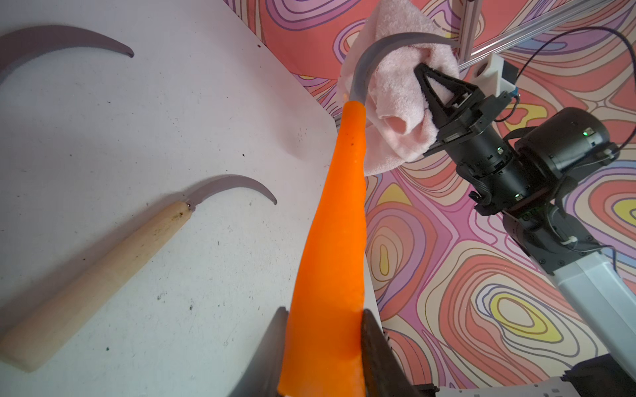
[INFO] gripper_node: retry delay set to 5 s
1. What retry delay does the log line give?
5 s
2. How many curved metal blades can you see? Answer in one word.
Three
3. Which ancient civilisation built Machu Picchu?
The Inca
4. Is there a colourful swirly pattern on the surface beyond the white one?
Yes, there is
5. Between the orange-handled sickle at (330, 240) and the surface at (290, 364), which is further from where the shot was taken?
The orange-handled sickle at (330, 240).
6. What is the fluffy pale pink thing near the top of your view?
A cloth or towel
